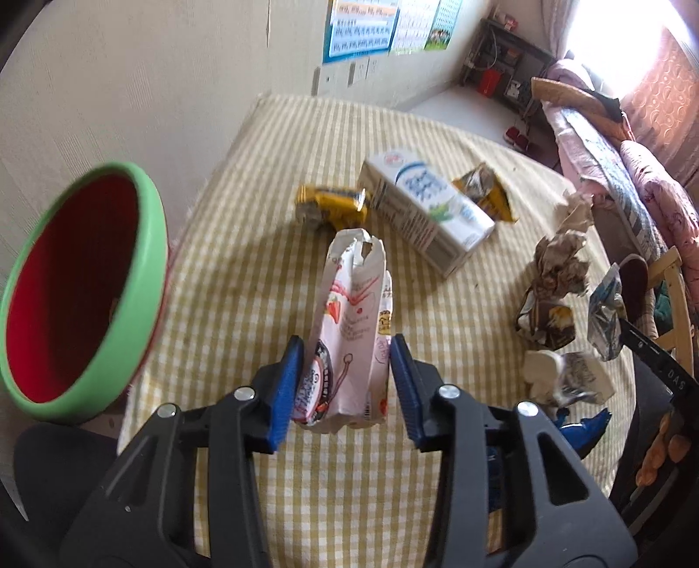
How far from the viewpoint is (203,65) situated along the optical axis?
0.294 meters

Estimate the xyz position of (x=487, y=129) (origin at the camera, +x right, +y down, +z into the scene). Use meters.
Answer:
(0.886, -0.978, 1.350)

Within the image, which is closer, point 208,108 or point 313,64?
point 208,108

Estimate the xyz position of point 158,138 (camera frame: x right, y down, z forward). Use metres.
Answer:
(-0.331, -0.248, 0.328)

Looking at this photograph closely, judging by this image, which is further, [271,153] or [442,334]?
[271,153]

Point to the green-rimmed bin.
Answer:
[82, 297]

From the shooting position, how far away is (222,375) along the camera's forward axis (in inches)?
5.83

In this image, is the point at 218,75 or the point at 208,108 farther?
the point at 208,108

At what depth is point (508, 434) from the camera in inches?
2.49

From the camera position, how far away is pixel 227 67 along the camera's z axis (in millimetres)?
339

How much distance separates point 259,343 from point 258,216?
0.340ft

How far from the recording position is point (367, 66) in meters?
0.691

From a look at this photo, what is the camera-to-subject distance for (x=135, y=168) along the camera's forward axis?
16.3 centimetres

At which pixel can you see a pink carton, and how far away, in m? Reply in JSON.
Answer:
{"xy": [349, 332], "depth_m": 0.119}

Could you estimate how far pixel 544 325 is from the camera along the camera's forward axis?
0.539ft

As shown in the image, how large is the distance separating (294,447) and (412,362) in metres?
0.096

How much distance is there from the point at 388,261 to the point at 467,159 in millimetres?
209

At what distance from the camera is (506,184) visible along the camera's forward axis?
0.290 meters

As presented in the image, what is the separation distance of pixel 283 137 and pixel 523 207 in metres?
0.297
